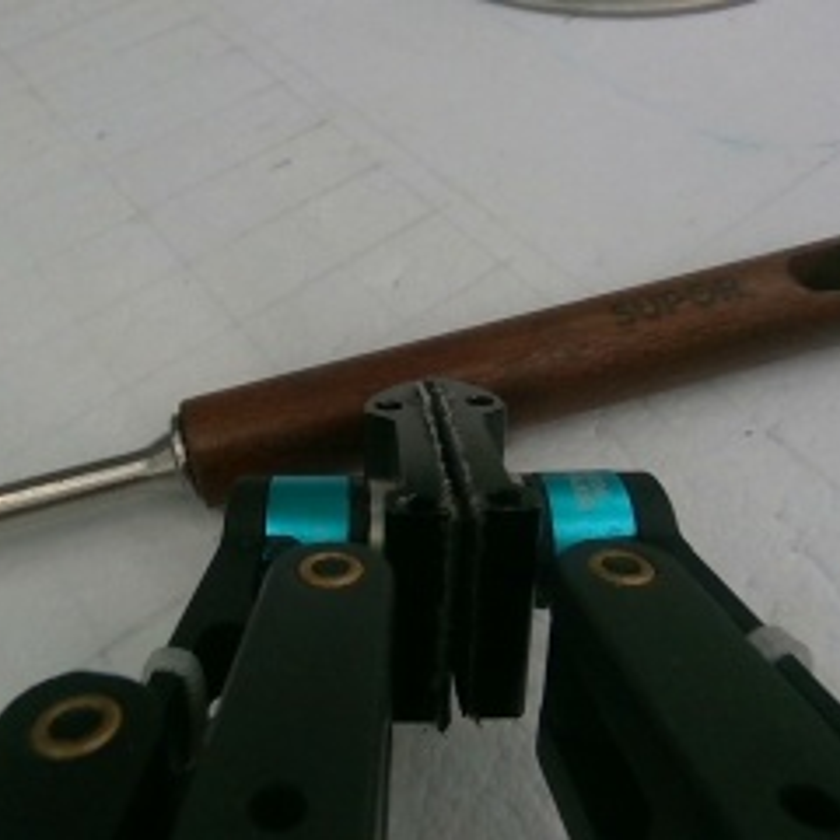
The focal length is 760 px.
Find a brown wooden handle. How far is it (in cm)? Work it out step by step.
Location: (631, 341)
Edge pixels: (552, 311), (578, 412)
Size in pixels = √((578 - 552)² + (412 - 311)²) = 104 px
Real size ≈ 1.7 cm
Distance from the camera = focal length × real size / size in pixels = 760 × 1.7 / 104 = 12.4 cm
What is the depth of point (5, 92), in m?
0.185
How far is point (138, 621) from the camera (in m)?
0.109
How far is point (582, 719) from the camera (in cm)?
6.7
